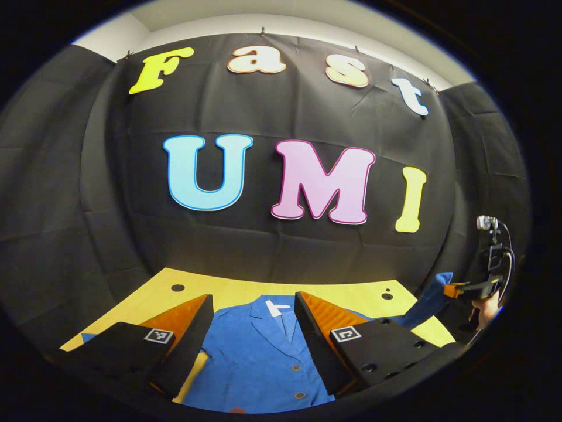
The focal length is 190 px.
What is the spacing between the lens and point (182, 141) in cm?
56.6

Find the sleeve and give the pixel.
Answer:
[430,302]

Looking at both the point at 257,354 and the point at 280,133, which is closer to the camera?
the point at 257,354

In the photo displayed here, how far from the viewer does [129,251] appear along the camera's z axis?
0.672 meters

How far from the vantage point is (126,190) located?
601 mm

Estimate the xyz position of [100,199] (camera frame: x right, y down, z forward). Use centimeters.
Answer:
(-80.9, -7.1, 55.3)

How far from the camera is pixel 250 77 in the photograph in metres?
0.540

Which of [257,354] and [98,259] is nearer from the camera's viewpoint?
[257,354]

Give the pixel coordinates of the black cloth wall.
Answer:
(287,252)

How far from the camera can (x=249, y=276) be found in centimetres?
72.1

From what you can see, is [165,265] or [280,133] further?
[165,265]

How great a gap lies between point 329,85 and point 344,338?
31.96 inches

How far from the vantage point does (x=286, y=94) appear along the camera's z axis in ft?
1.846

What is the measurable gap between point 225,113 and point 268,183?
1.088 ft

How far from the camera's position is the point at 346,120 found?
0.590 metres

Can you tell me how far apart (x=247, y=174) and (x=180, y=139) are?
300 millimetres

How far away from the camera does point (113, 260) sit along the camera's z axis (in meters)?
0.614

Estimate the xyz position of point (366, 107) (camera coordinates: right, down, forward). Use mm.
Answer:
(355, -453, 573)

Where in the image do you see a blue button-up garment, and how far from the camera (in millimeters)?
(252,357), 307 millimeters

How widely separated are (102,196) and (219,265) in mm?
667

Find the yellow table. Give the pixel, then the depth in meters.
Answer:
[228, 290], 0.639 meters
